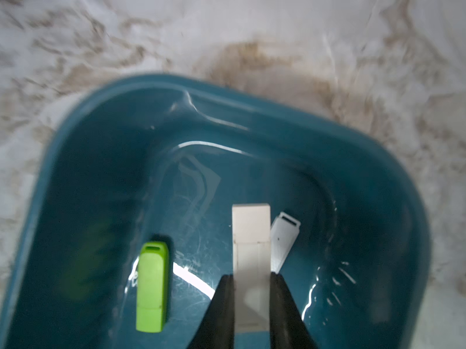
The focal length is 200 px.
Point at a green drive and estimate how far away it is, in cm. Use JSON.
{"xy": [153, 283], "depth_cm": 13.5}
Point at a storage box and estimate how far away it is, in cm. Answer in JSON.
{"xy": [370, 169], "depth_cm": 8.5}
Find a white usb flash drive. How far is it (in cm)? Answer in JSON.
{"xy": [250, 236], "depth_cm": 8.8}
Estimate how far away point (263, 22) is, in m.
0.14
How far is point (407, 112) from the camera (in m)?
0.14
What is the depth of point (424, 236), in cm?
7.8
